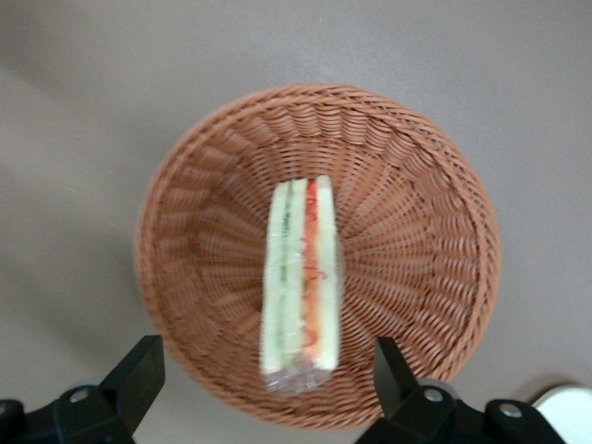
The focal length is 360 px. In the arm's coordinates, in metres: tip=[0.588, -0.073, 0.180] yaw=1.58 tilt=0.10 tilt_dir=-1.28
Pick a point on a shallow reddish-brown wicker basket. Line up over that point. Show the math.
Shallow reddish-brown wicker basket: pixel (418, 228)
Going straight down, the gripper lands at: (291, 278)
Offset right in the picture ~ 0.103 m
Offset up in the picture ~ 0.020 m
Picture right, in the arm's axes = (cos(yaw), sin(yaw)) = (cos(1.58), sin(1.58)) = (-0.009, 1.000)
Picture up, in the arm's axes = (-sin(yaw), cos(yaw)) = (-1.000, -0.009)
Move = offset right * picture right + offset up * picture up = 0.103 * (-0.009, 1.000) + 0.020 * (-1.000, -0.009) = (-0.021, 0.103) m
Goal = tip + move = (0.588, -0.073) + (-0.021, 0.103) = (0.567, 0.030) m
Length of the move = sqrt((-0.021)**2 + 0.103**2) = 0.105 m
Lined up before moving (within 0.02 m)? 0.105 >= 0.02, so no
